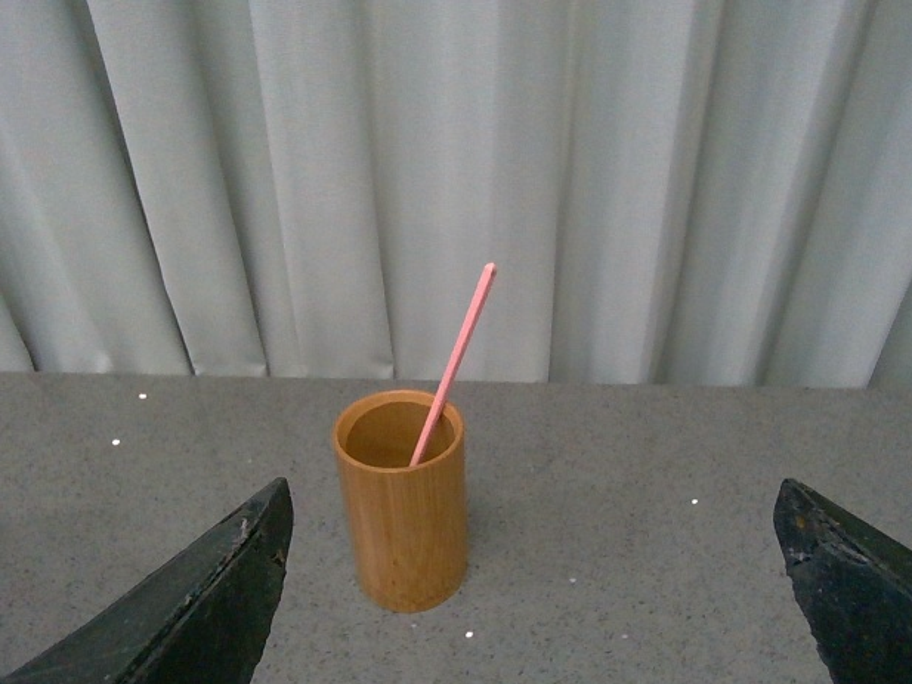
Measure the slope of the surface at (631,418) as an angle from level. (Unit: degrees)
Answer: About 0 deg.
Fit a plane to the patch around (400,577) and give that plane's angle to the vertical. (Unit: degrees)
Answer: About 0 deg.
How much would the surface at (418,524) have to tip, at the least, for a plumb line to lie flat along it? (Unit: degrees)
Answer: About 0 deg.
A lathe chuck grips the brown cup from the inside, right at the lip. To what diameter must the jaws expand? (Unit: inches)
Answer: About 3.0 in.
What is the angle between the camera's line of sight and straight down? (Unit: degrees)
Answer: About 60 deg.
